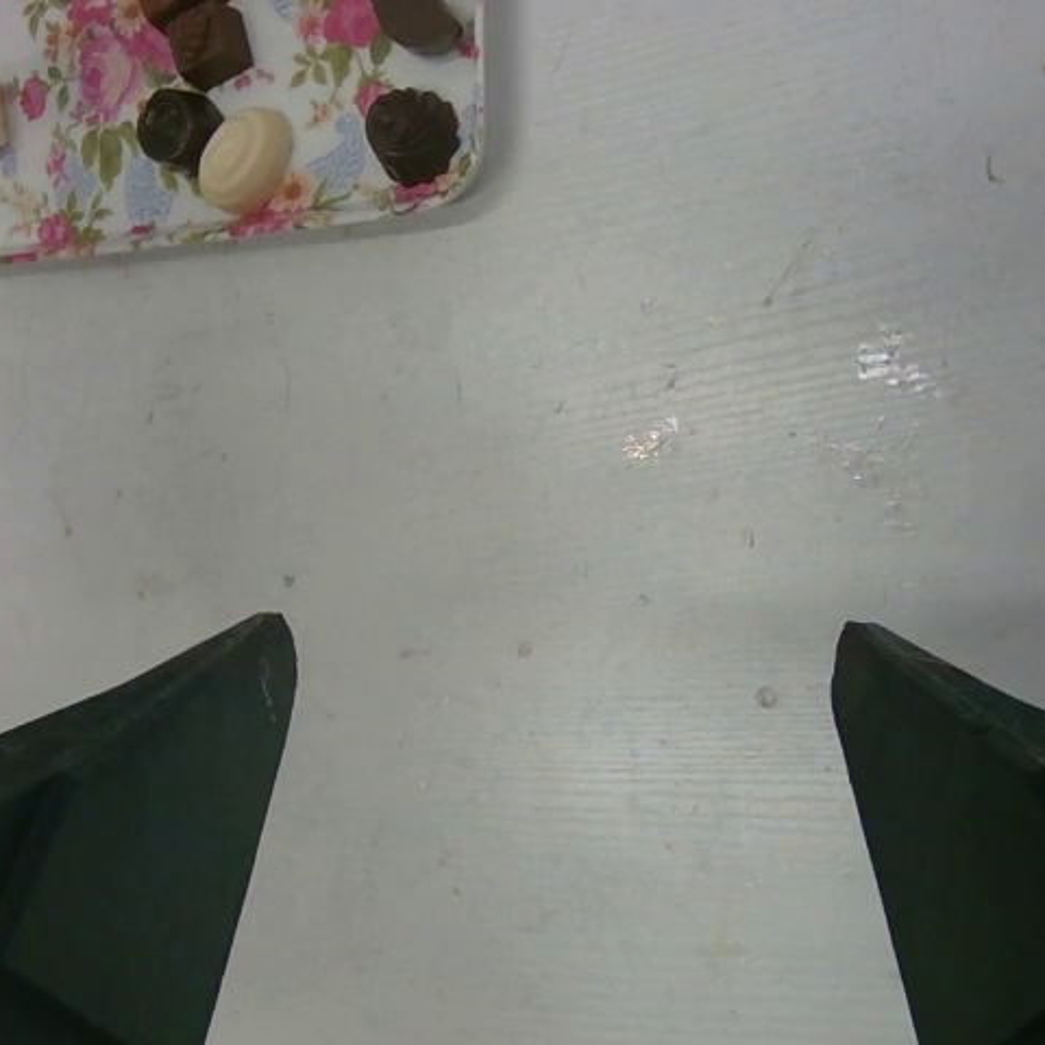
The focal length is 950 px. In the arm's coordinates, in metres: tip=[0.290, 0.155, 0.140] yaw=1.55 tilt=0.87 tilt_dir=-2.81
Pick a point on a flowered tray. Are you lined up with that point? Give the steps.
Flowered tray: at (66, 197)
Where the gripper would land, going straight down: (745, 554)
Offset right in the image ≈ -0.263 m
Offset up in the image ≈ 0.129 m
Image right, in the arm's axes = (cos(yaw), sin(yaw)) = (cos(1.55), sin(1.55)) = (0.021, 1.000)
Image up, in the arm's axes = (-sin(yaw), cos(yaw)) = (-1.000, 0.021)
Move = offset right * image right + offset up * image up = -0.263 * (0.021, 1.000) + 0.129 * (-1.000, 0.021) = (-0.135, -0.260) m
Goal = tip + move = (0.290, 0.155) + (-0.135, -0.260) = (0.155, -0.105) m
Length of the move = sqrt((-0.135)^2 + (-0.260)^2) = 0.293 m
Lined up (within 0.02 m)? 0.293 >= 0.02, so no
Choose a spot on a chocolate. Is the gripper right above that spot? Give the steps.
Chocolate: at (412, 125)
Where the gripper would land, going straight down: (745, 554)
Offset right in the image ≈ -0.102 m
Offset up in the image ≈ 0.131 m
Image right, in the arm's axes = (cos(yaw), sin(yaw)) = (cos(1.55), sin(1.55)) = (0.021, 1.000)
Image up, in the arm's axes = (-sin(yaw), cos(yaw)) = (-1.000, 0.021)
Move = offset right * image right + offset up * image up = -0.102 * (0.021, 1.000) + 0.131 * (-1.000, 0.021) = (-0.133, -0.099) m
Goal = tip + move = (0.290, 0.155) + (-0.133, -0.099) = (0.157, 0.056) m
Length of the move = sqrt((-0.133)^2 + (-0.099)^2) = 0.166 m
Lined up (within 0.02 m)? 0.166 >= 0.02, so no
